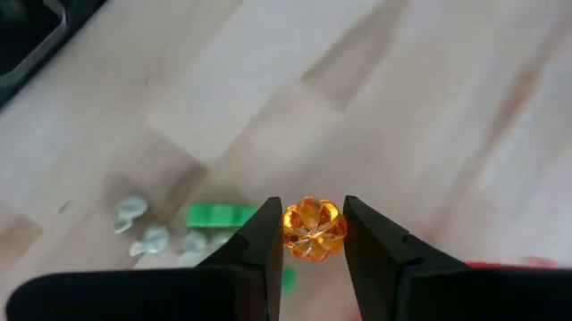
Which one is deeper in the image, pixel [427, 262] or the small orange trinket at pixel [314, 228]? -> the small orange trinket at pixel [314, 228]
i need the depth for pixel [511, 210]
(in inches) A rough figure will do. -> approximately 7 inches
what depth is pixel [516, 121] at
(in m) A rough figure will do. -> approximately 0.19 meters
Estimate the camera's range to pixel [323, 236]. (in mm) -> approximately 96 millimeters
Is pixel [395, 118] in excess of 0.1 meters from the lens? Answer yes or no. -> yes
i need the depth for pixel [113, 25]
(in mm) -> approximately 150 millimeters
